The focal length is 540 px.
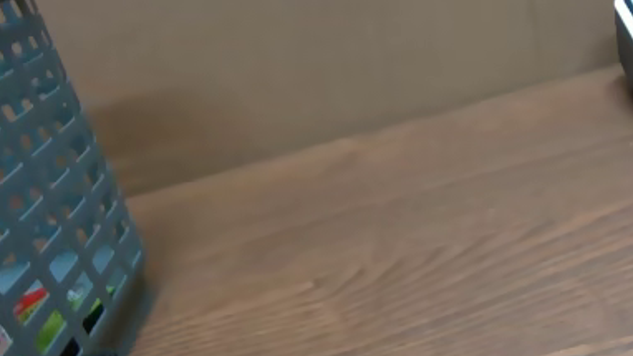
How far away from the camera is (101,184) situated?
0.42 m

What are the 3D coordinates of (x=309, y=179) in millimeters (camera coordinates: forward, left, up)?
(570, 6, -2)

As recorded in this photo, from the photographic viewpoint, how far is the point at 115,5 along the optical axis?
0.61 m

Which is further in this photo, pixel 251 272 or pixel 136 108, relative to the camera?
pixel 136 108

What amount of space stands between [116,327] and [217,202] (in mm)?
209

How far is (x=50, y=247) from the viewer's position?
349 mm

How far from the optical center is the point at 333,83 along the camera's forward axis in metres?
0.62

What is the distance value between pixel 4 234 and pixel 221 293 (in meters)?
0.17

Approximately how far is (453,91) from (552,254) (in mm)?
301

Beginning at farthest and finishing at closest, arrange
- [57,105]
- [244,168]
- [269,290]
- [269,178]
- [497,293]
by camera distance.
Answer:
[244,168] → [269,178] → [269,290] → [57,105] → [497,293]

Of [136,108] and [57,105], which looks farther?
[136,108]

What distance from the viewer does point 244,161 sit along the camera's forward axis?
0.67 meters

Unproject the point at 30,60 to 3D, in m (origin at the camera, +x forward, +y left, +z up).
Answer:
(0.370, 0.176, 0.073)

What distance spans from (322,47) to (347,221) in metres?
0.22

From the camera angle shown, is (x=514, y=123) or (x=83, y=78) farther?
(x=83, y=78)

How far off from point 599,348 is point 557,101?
12.95 inches

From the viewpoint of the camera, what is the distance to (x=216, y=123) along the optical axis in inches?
25.77

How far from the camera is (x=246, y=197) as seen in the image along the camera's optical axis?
1.916 feet

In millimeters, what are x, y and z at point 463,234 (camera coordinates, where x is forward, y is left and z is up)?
(396, -111, -43)

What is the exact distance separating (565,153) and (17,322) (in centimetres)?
40.7

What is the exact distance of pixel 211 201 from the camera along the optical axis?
607mm

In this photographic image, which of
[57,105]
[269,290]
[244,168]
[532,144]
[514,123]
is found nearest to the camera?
[57,105]

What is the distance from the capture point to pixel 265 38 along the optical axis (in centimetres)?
60.2
